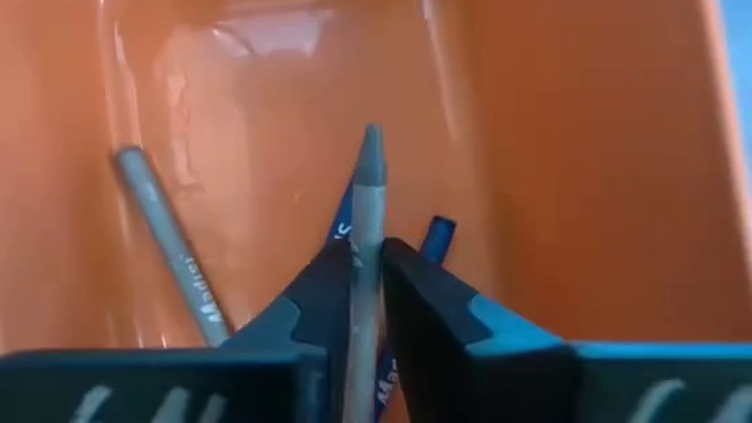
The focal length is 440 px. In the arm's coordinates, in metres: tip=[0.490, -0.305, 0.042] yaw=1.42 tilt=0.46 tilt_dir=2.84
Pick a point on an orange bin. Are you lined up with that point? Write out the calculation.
Orange bin: pixel (537, 113)
Going straight down, the gripper lands at: (354, 248)
Gap right in the picture ≈ 0.043 m
Gap up in the picture ≈ 0.036 m
Picture right, in the arm's axes = (cos(yaw), sin(yaw)) = (cos(1.42), sin(1.42)) = (0.150, 0.989)
Picture up, in the arm's axes = (-sin(yaw), cos(yaw)) = (-0.989, 0.150)
Move = gap right · picture right + gap up · picture up = 0.043 · (0.150, 0.989) + 0.036 · (-0.989, 0.150) = (-0.029, 0.048) m
Goal = tip + move = (0.490, -0.305) + (-0.029, 0.048) = (0.461, -0.257) m
Length of the move = √((-0.029)² + 0.048²) = 0.056 m
Lined up (within 0.02 m)? 0.056 ≥ 0.02, so no
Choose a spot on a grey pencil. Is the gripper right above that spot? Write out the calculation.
Grey pencil: pixel (369, 187)
Going straight down, the gripper lands at: (354, 248)
Gap right in the picture ≈ -0.001 m
Gap up in the picture ≈ 0.016 m
Picture right, in the arm's axes = (cos(yaw), sin(yaw)) = (cos(1.42), sin(1.42)) = (0.150, 0.989)
Picture up, in the arm's axes = (-sin(yaw), cos(yaw)) = (-0.989, 0.150)
Move = gap right · picture right + gap up · picture up = -0.001 · (0.150, 0.989) + 0.016 · (-0.989, 0.150) = (-0.016, 0.001) m
Goal = tip + move = (0.490, -0.305) + (-0.016, 0.001) = (0.474, -0.304) m
Length of the move = √((-0.016)² + 0.001²) = 0.016 m
Lined up (within 0.02 m)? 0.016 < 0.02, so yes
